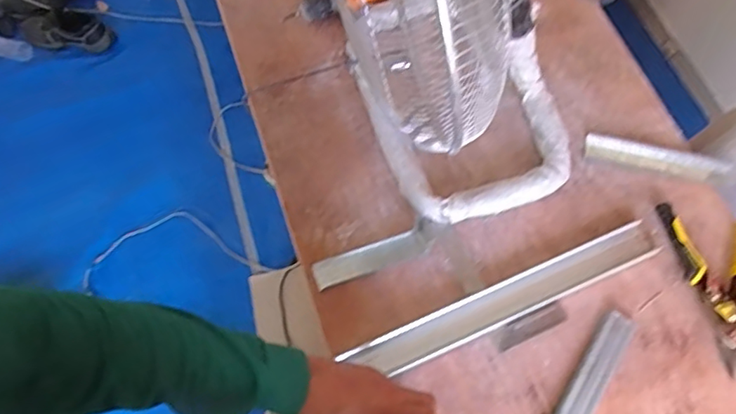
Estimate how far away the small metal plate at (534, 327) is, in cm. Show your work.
Edges: (496, 342), (564, 310)
Physical span ≈ 10.2 cm
Span in pixels = √((564 - 496)² + (342 - 310)²) = 75 px
Focal length ≈ 560 px
Distance from the camera = focal length · physical span / span in pixels = 560 · 10.2 / 75 = 76.2 cm
